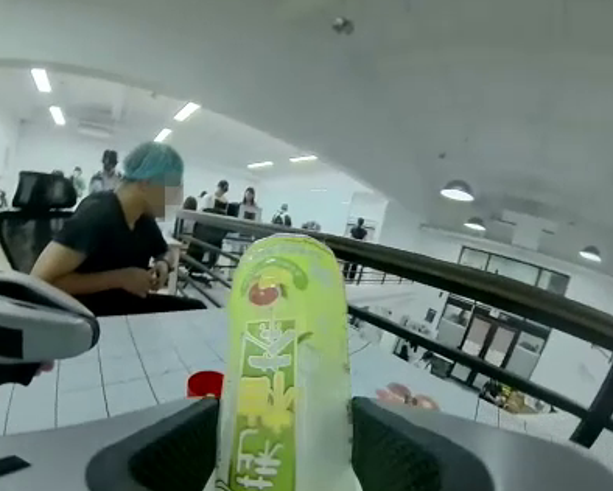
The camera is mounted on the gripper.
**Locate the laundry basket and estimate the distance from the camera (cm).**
Not visible.

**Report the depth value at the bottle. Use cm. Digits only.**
6.7

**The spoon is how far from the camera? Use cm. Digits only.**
Not visible.

